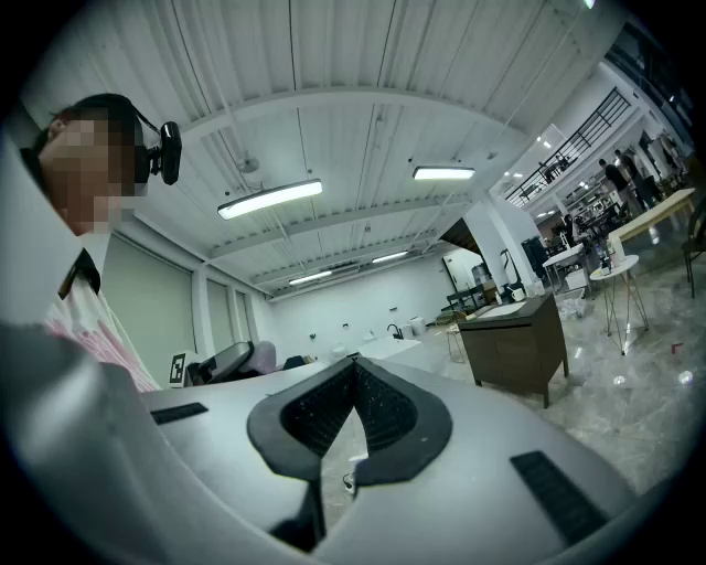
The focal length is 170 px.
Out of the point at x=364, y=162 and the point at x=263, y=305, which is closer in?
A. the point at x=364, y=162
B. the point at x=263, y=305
A. the point at x=364, y=162
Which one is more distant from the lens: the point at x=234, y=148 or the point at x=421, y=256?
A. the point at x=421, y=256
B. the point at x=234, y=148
A. the point at x=421, y=256
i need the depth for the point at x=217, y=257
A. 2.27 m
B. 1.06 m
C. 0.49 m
A. 2.27 m
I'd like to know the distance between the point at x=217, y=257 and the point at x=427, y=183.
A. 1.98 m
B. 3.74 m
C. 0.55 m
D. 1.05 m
B. 3.74 m
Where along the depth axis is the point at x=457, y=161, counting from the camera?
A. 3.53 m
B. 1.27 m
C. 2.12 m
C. 2.12 m
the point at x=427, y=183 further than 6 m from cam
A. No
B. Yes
A. No
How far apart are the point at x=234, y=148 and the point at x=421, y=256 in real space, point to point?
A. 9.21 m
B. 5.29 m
B. 5.29 m
